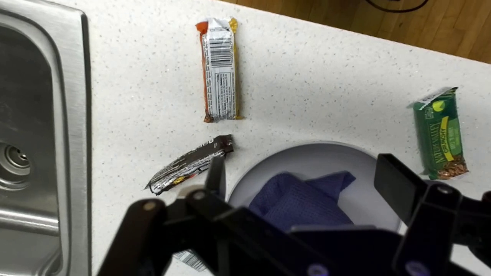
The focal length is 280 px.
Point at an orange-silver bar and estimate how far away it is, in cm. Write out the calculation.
Position in the image: (221, 73)
Edges: (215, 18), (224, 119)
Size in pixels = sqrt((224 - 215)**2 + (119 - 18)**2) = 101 px
Physical size ~ 11.6 cm
Depth = focal length * physical size / size in pixels = 280 * 11.6 / 101 = 32.2 cm
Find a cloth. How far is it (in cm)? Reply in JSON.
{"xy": [295, 203], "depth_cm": 35.4}
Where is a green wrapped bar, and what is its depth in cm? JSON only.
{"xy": [439, 134], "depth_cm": 35.6}
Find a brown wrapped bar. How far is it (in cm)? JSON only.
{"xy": [187, 164], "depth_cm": 36.7}
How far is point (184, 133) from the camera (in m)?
0.38
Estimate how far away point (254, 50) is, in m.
0.34
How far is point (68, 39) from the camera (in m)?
0.33
